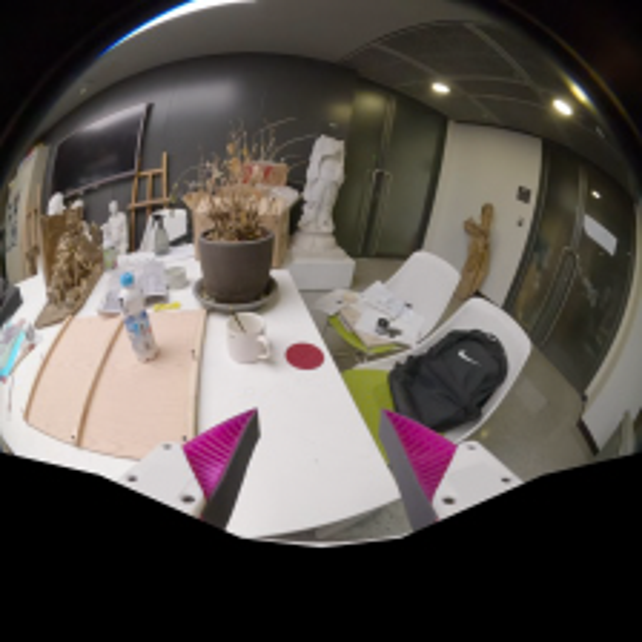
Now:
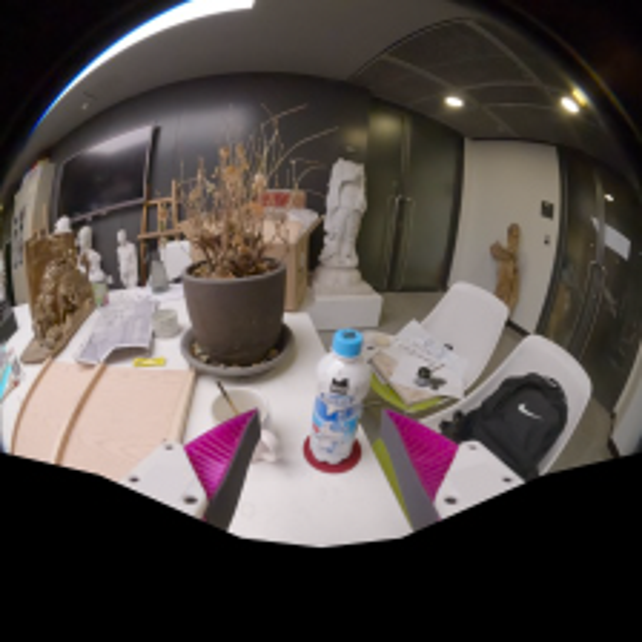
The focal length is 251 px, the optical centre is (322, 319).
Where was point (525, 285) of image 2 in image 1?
[496, 260]
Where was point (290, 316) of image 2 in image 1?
[275, 271]
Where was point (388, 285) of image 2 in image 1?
[362, 251]
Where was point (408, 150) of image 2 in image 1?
[390, 127]
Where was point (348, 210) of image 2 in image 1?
[326, 182]
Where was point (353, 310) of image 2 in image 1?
[328, 273]
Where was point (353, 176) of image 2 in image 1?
[334, 151]
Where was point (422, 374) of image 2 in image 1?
[381, 324]
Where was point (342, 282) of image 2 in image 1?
[318, 246]
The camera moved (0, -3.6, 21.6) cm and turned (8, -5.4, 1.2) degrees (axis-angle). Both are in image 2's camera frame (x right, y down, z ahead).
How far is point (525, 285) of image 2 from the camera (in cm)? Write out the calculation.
Same point in image 1: (496, 260)
Lens distortion: too large to triangulate
Estimated depth: about 237.5 cm
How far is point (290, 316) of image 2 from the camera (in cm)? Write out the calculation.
Same point in image 1: (275, 271)
Lens distortion: small
With the camera's turn undone = (275, 271) rotated by (-8, 5.4, -1.2) degrees = (299, 308)
Shift in x = 299 - 290 = 9 px, too small to triangulate
Estimated depth: about 77.0 cm
